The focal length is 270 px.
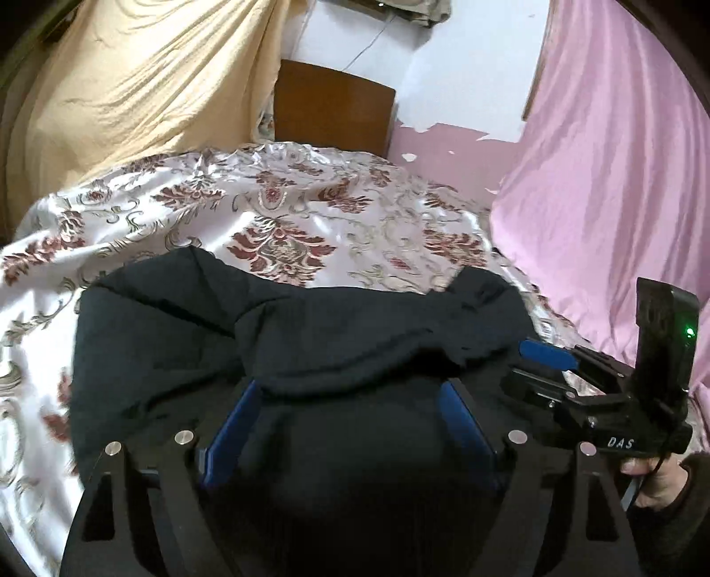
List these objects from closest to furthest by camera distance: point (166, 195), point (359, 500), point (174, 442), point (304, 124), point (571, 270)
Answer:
point (174, 442), point (359, 500), point (166, 195), point (571, 270), point (304, 124)

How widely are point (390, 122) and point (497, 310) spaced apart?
154.0 cm

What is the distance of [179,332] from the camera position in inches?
6.27

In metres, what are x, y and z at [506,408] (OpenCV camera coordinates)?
(0.117, 0.074, 0.172)

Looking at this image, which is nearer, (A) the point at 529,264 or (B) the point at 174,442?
(B) the point at 174,442

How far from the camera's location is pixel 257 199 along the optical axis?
0.46 metres

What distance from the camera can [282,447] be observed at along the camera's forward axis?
11.5cm

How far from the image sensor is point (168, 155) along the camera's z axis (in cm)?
57.4

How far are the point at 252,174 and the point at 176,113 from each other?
413 mm

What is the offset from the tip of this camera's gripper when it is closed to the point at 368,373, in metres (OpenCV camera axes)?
(0.010, 0.002, 0.023)

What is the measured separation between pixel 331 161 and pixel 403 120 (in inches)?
28.34

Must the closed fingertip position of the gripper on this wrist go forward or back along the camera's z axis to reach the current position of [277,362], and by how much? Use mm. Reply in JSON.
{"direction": "forward", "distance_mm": 25}

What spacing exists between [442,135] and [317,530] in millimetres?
1494

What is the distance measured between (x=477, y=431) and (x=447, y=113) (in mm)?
1490

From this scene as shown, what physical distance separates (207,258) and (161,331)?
0.07 metres

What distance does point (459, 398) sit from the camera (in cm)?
9.4

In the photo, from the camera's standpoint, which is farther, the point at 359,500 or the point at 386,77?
the point at 386,77

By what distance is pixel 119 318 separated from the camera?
5.46 inches

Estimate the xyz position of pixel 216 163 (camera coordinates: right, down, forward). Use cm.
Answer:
(-44.4, -48.5, 72.7)

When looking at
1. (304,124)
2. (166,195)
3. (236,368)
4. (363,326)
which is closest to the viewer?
(236,368)

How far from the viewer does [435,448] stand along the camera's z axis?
12.2 centimetres

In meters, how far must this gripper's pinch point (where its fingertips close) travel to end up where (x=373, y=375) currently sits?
0.03

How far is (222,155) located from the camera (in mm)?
813

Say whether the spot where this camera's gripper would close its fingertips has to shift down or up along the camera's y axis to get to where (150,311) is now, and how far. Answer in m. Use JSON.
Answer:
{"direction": "up", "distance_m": 0.034}

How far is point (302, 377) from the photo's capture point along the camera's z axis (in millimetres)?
148

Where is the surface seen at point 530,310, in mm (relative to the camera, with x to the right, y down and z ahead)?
(315, 0, 407)
